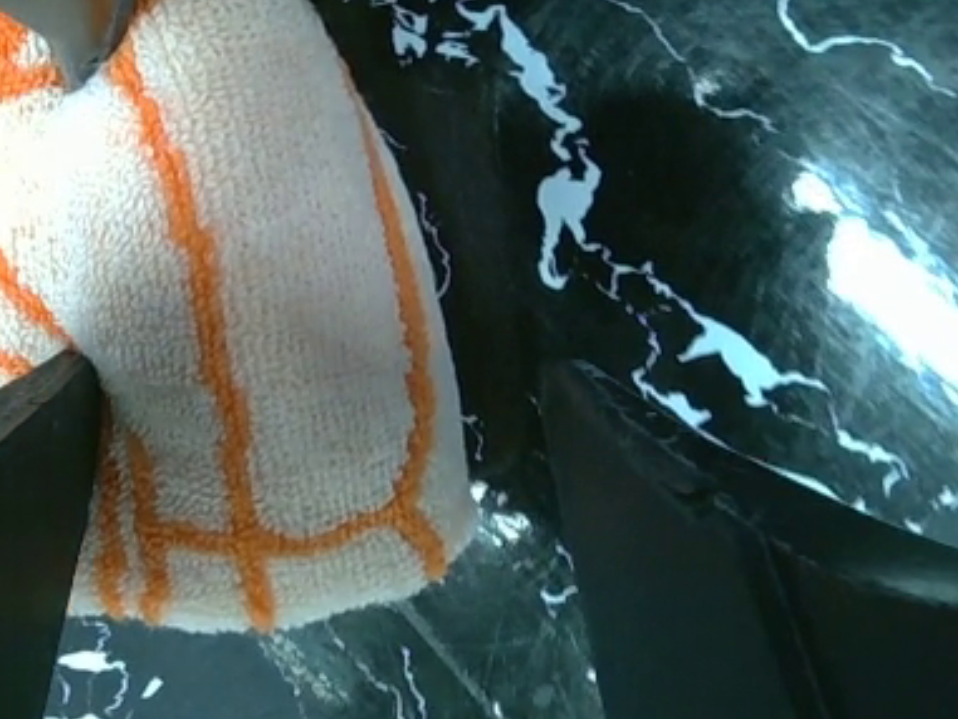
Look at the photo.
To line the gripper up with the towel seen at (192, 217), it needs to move 1.6 cm left.
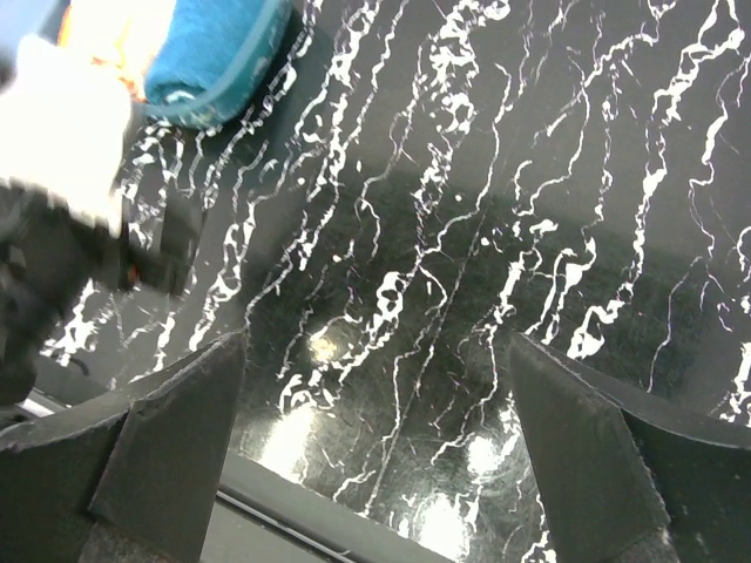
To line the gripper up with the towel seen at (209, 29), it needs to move 15.5 cm left.
